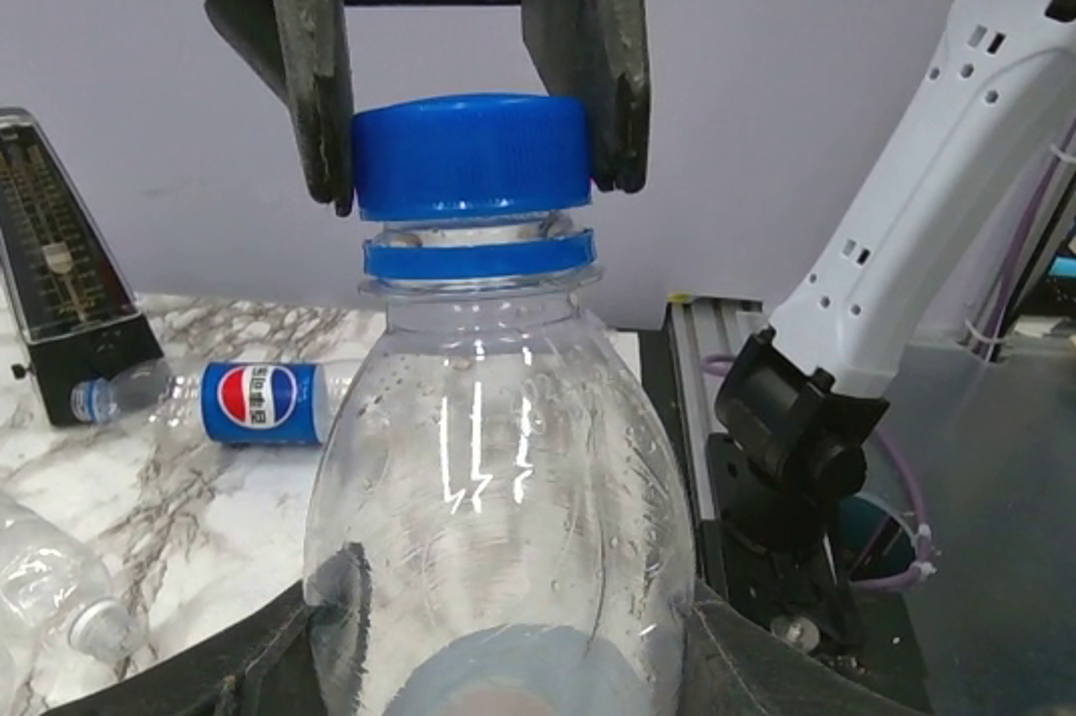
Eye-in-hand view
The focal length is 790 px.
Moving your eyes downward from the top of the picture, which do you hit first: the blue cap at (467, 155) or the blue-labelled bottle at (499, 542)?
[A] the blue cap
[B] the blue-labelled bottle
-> [A]
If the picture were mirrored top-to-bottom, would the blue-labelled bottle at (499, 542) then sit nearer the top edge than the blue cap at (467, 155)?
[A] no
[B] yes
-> [B]
